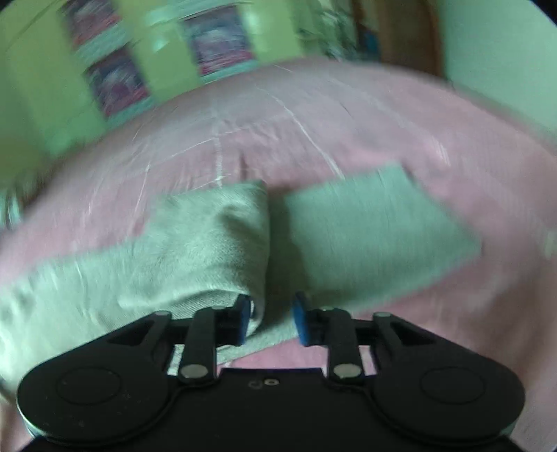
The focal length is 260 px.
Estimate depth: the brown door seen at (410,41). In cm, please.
148.1 centimetres.

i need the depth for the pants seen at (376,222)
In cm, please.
19.3 centimetres.

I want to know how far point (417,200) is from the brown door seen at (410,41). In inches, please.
89.1 inches.

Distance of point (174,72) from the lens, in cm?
133.2 centimetres.

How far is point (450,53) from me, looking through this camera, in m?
1.260 metres.

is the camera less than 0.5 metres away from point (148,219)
Yes.

